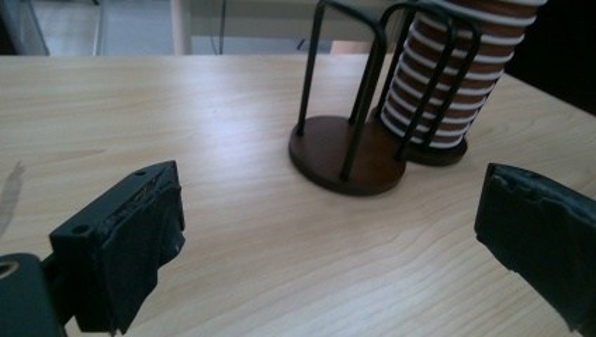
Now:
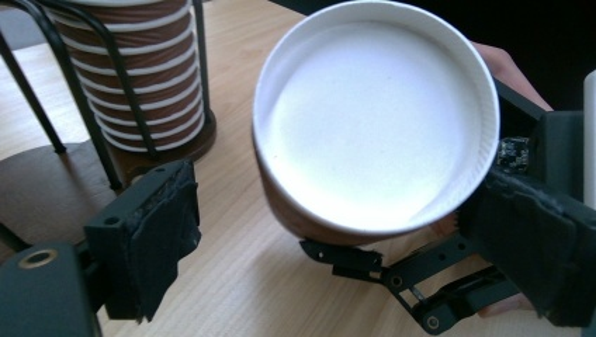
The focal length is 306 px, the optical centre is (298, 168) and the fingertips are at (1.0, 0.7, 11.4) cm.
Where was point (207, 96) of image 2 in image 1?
[474, 119]
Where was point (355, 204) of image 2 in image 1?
out of view
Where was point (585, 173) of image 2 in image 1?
out of view
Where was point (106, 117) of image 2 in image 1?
[395, 96]
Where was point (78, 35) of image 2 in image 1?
[425, 29]
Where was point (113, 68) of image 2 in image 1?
[436, 62]
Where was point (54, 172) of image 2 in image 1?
[339, 134]
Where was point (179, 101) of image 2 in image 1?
[459, 110]
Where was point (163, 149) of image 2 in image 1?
[417, 142]
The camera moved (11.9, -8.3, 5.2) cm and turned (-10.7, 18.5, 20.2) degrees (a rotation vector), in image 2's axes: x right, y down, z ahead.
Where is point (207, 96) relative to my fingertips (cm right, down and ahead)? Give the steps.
Same point in image 1: (474, 119)
Lens distortion: small
Corrected for the turn = (474, 119) rotated by (10.7, -18.5, -20.2) degrees = (333, 28)
Shift in x = 333 - 207 = 126 px
Pixels from centre = 333 - 298 = 35 px
Depth = (focal length × move right - pixels from centre × move ahead) / shift = (306 × 11.9 - 35 × 5.2) / 126 = (3641.4 - 182) / 126 = 3459.4 / 126 = 27.5 cm
Right of the camera = (x - centre x) × depth / focal length = (207 - 298) × 27.5 / 306 = -8.2 cm
Down from the camera = (y - centre y) × depth / focal length = (96 - 168) × 27.5 / 306 = -6.5 cm
From the fingertips = (right, down, depth) - fingertips = (-8.2, -6.5, 27.5) - (1.0, 0.7, 11.4) = (-9.2, -7.2, 16.1) cm
If I closed now, would that point be between the fingertips? no
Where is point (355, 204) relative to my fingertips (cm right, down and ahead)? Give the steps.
Same point in image 1: out of view, so can't triangulate
Estimated depth ≈ 10.2 cm
Right of the camera = (x - centre x) × depth / focal length = (355 - 298) × 10.2 / 306 = 1.9 cm
Down from the camera = (y - centre y) × depth / focal length = (204 - 168) × 10.2 / 306 = 1.2 cm
From the fingertips = (right, down, depth) - fingertips = (1.9, 1.2, 10.2) - (1.0, 0.7, 11.4) = (0.9, 0.5, -1.2) cm
If I closed now, would that point be between the fingertips? yes
